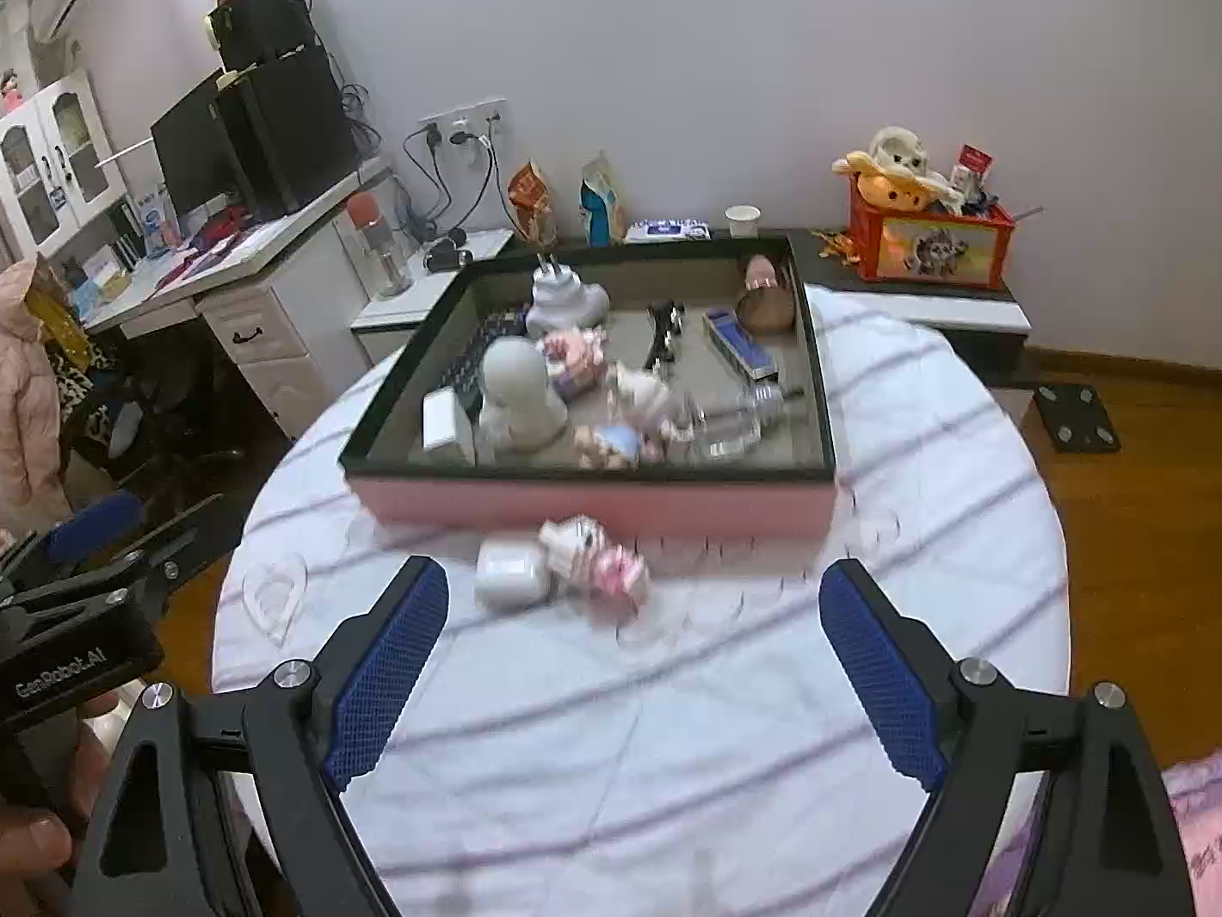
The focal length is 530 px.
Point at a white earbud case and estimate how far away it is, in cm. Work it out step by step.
Location: (512, 572)
Opposite edges: (513, 537), (513, 609)
Span in pixels = 609 - 537 = 72 px
Actual span ≈ 3.9 cm
Distance = focal length * actual span / span in pixels = 530 * 3.9 / 72 = 28.7 cm
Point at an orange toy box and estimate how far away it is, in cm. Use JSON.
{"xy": [928, 238], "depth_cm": 86.4}
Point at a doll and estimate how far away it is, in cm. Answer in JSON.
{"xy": [614, 447], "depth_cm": 29.0}
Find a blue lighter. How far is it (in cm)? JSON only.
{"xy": [740, 343], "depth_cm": 36.0}
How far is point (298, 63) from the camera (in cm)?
82.6
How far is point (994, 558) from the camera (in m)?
0.230
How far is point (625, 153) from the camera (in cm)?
111.1
